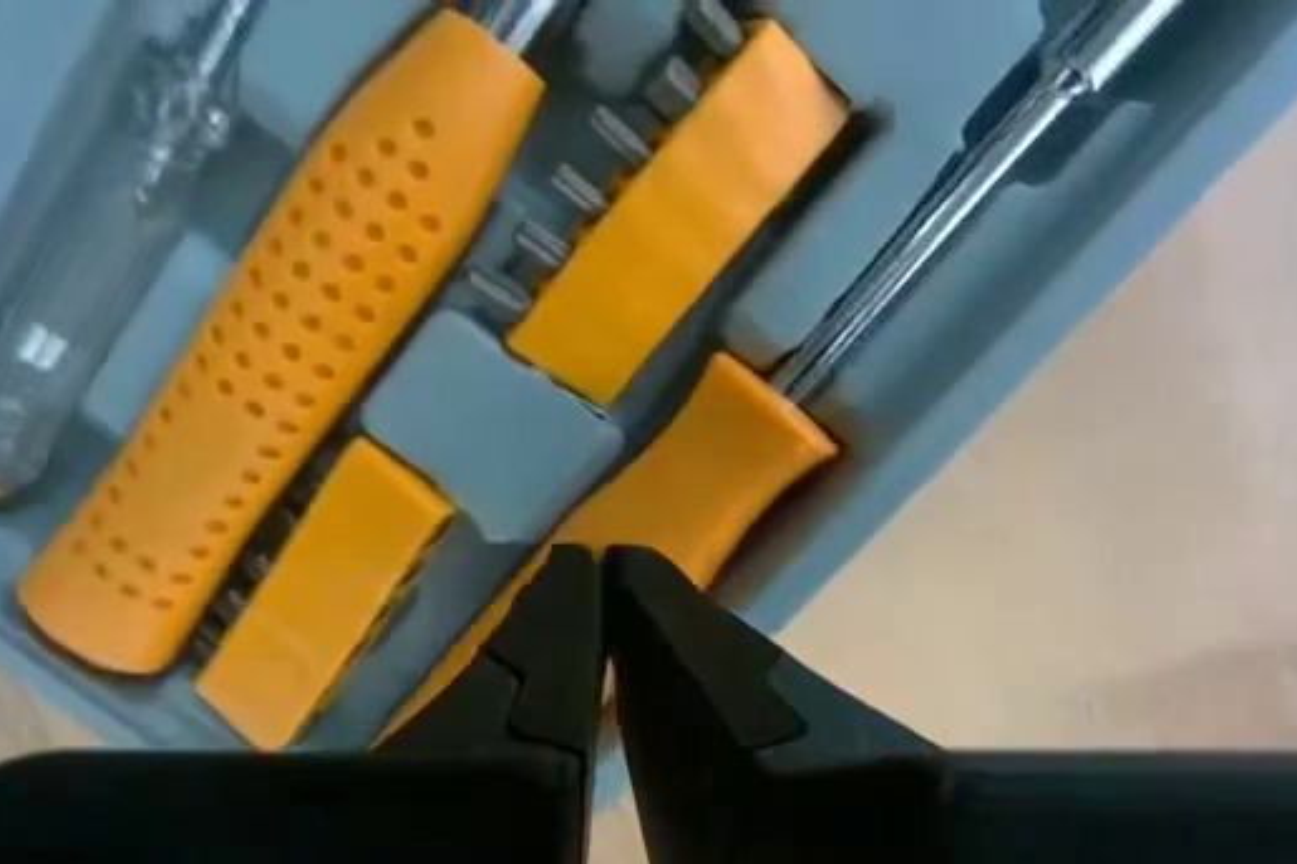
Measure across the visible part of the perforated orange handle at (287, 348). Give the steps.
Actual span ~ 2.1 cm
Opposite edges: (218, 300), (354, 395)
Span in pixels = sqrt((354 - 218)**2 + (395 - 300)**2) = 166 px
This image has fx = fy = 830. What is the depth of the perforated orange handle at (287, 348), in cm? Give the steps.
Depth = focal length * actual span / span in pixels = 830 * 2.1 / 166 = 10.5 cm
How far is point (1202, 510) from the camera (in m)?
0.127
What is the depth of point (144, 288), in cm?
11.7
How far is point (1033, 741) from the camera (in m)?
0.138
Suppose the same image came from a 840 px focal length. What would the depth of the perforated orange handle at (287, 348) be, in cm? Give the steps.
Depth = focal length * actual span / span in pixels = 840 * 2.1 / 166 = 10.6 cm
